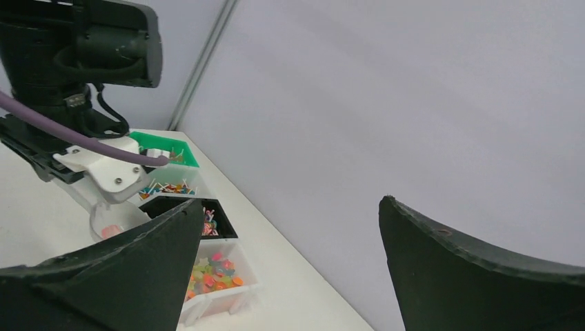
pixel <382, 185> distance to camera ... 71.1 cm
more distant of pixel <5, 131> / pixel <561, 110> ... pixel <561, 110>
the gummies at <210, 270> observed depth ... 58.7 cm
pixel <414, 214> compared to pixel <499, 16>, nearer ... pixel <414, 214>
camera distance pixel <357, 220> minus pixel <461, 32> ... 13.2 cm
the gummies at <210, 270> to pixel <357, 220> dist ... 36.8 cm
